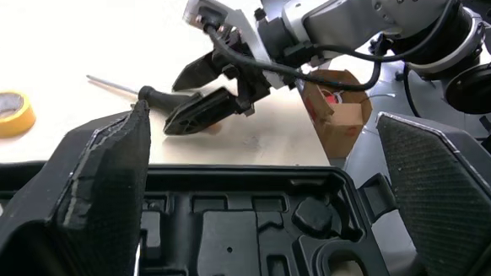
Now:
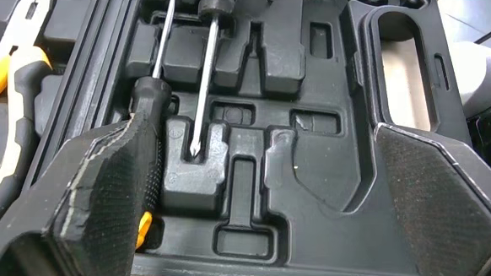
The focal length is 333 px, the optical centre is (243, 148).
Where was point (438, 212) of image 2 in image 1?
on the gripper
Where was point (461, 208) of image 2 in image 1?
on the gripper
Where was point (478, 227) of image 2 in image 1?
on the gripper
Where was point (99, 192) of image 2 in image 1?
on the gripper
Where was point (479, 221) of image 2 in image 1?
on the gripper
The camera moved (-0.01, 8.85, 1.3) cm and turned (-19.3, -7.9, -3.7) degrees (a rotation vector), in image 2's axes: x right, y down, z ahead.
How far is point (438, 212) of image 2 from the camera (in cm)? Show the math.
Match in image 1: it moves with the camera, so can't triangulate
Depth by eye: about 7.2 cm
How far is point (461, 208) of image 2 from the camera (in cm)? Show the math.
Match in image 1: it moves with the camera, so can't triangulate
Depth by eye: about 6.5 cm
